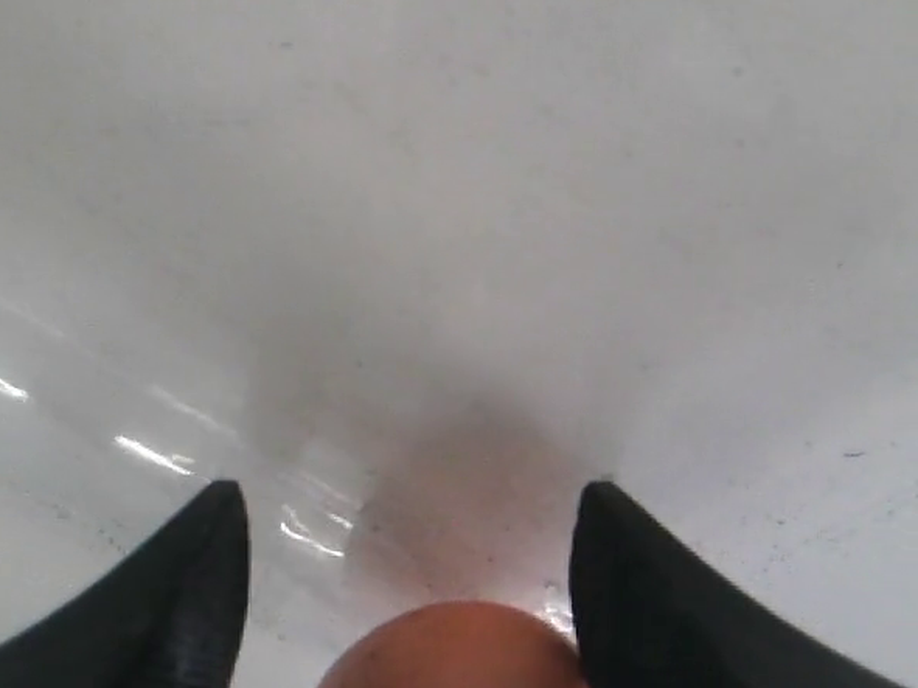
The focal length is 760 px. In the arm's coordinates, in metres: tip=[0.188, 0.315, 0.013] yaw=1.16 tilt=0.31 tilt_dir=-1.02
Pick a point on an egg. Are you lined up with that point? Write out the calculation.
Egg: pixel (452, 676)
Spot straight below the gripper: (425, 489)
Offset right in the image ~ 0.009 m
Offset up in the image ~ -0.005 m
Image right, in the arm's axes = (cos(yaw), sin(yaw)) = (cos(1.16), sin(1.16)) = (0.399, 0.917)
Image up, in the arm's axes = (-sin(yaw), cos(yaw)) = (-0.917, 0.399)
Move = offset right * image right + offset up * image up = 0.009 * (0.399, 0.917) + (-0.005) * (-0.917, 0.399) = (0.008, 0.006) m
New position = tip + move = (0.188, 0.315) + (0.008, 0.006) = (0.196, 0.321) m
Distance to move = sqrt(0.008**2 + 0.006**2) = 0.010 m
Lined up (within 0.02 m)? 0.010 < 0.02, so yes
